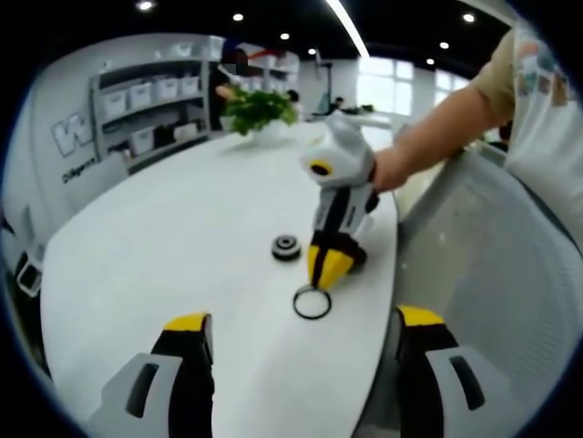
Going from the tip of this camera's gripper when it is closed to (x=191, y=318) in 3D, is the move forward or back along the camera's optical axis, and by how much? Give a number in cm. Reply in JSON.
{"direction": "back", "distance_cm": 2.7}

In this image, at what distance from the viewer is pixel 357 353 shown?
0.16 meters

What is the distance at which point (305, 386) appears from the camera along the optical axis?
13.6cm

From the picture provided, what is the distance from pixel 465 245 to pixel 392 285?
115 millimetres

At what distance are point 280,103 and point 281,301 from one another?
32.14 inches

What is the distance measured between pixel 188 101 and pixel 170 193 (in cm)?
271.4

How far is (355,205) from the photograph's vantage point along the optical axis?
215 millimetres

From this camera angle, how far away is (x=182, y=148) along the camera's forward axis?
2.28m

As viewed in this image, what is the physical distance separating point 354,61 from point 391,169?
5338 millimetres

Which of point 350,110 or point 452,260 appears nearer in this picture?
point 452,260

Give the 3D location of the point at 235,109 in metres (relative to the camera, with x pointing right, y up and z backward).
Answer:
(-0.282, 0.511, -0.722)

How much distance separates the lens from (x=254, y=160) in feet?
2.23

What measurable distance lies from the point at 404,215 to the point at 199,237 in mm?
395

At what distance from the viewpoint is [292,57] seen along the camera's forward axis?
3360 millimetres

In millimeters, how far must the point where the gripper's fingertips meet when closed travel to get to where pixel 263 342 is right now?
99

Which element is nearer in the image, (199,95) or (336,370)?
(336,370)

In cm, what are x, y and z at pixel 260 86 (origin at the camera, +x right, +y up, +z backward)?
(-70.1, 254.9, -288.6)

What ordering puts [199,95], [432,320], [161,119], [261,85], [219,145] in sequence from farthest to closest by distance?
[261,85], [161,119], [199,95], [219,145], [432,320]

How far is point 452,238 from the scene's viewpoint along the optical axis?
0.688ft

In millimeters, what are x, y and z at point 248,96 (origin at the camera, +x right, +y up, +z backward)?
(-236, 595, -741)

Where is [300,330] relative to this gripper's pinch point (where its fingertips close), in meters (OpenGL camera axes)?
(-0.002, -0.057, -0.072)

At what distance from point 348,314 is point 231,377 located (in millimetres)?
147

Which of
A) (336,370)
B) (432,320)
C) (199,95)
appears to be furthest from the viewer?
(199,95)

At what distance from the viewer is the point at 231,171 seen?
596 millimetres

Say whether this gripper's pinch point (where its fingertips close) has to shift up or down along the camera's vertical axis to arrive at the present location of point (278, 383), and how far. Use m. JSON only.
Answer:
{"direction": "down", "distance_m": 0.094}

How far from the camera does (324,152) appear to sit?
7.73 inches

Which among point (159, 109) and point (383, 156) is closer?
point (383, 156)
